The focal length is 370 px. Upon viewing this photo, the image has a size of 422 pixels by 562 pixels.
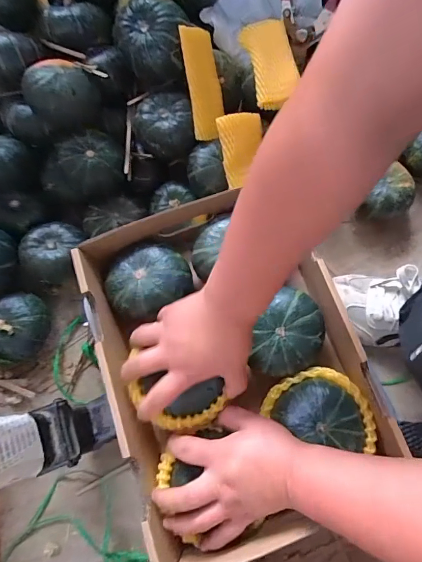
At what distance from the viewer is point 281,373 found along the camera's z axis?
40.4 centimetres

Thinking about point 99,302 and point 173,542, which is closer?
point 173,542

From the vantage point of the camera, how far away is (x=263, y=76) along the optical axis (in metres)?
0.503

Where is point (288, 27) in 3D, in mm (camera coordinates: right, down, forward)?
(123, -396, 562)

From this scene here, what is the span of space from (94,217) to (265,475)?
0.416 meters

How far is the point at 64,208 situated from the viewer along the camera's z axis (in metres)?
0.610

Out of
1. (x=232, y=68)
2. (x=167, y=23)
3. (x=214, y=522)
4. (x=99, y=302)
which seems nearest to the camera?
(x=214, y=522)

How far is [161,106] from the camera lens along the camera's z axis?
54.0cm

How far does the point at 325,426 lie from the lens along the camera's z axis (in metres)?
0.367

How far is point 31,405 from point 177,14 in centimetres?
57.7

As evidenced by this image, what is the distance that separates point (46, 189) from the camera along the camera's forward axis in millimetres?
586

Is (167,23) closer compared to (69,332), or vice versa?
(167,23)

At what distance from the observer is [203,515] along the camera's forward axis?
1.126 ft

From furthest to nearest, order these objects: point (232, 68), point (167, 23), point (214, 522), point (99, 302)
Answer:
point (232, 68) > point (167, 23) > point (99, 302) > point (214, 522)

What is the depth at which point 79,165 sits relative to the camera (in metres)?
0.529

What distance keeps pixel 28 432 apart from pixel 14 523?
23.5cm

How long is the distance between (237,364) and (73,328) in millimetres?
329

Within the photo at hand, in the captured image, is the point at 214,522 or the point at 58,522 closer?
the point at 214,522

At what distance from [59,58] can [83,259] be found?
0.982ft

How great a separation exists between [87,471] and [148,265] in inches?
12.07

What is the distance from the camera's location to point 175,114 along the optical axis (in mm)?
536

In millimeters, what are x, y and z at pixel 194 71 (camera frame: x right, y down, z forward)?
(-20, -285, 506)

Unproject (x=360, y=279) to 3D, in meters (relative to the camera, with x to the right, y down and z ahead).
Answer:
(0.218, -0.002, 0.519)
